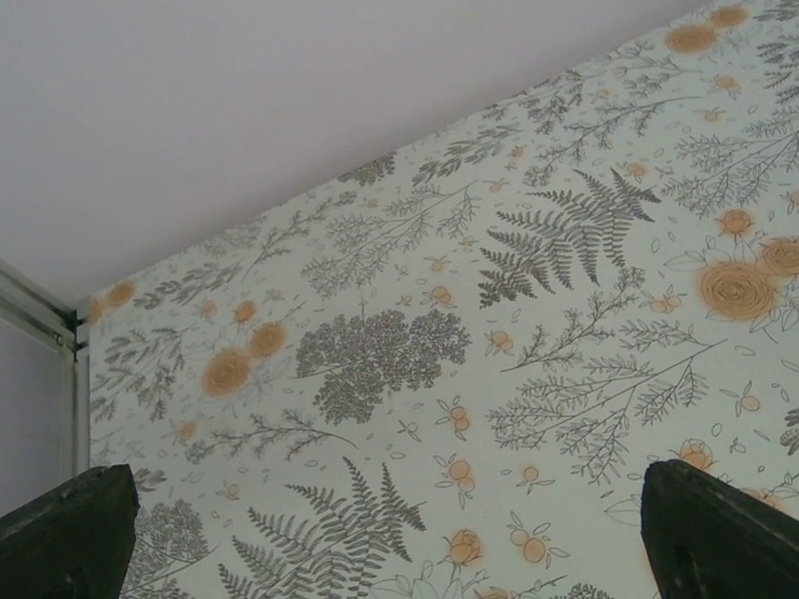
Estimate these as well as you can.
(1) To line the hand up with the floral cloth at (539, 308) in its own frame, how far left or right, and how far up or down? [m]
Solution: 0.110 to the right, 0.095 down
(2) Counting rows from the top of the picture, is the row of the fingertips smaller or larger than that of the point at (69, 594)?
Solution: smaller
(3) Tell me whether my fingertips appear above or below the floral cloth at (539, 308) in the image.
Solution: below
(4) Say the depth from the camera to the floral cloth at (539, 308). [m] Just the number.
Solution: 0.378
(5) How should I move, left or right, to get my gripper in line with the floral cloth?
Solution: right
